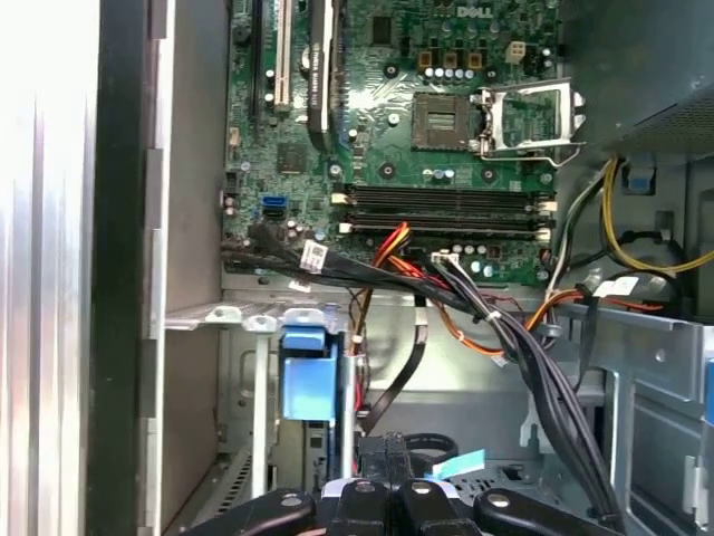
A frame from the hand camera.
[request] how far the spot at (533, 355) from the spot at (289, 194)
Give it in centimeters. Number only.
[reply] 19.7
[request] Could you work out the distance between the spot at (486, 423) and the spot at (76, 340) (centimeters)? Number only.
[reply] 32.8
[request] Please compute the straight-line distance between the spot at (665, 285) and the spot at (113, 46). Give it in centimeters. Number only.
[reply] 35.6
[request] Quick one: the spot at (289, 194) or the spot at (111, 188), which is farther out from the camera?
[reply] spot at (289, 194)
